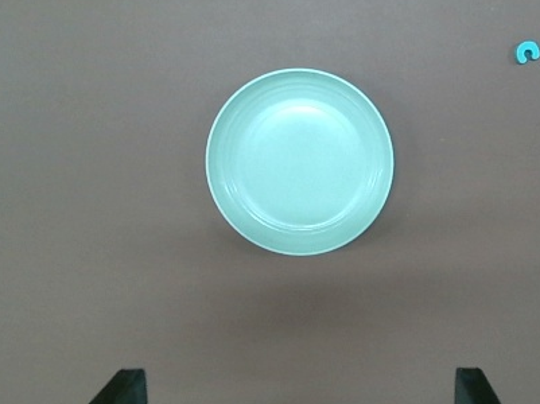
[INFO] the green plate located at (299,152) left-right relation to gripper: Left.
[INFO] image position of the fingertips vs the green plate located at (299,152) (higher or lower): Lower.
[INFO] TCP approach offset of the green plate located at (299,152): 409 mm.
